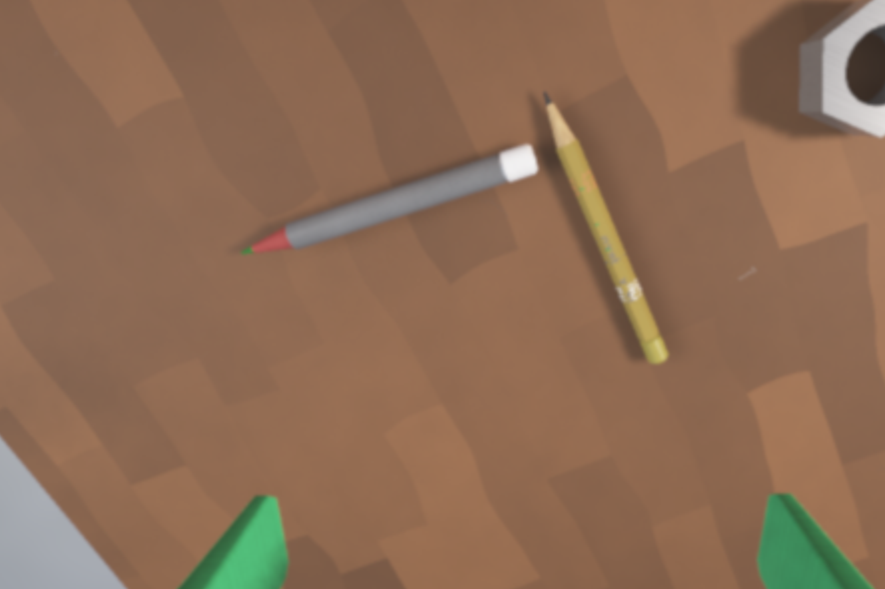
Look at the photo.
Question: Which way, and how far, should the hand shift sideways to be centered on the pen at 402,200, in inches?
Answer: 1.5in left

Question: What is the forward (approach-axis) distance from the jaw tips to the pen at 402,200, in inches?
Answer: 4.7in

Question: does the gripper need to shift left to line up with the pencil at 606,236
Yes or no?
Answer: no

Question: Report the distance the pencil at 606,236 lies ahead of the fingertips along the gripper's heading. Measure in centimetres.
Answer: 11.8cm

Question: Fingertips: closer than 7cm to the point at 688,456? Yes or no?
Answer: no

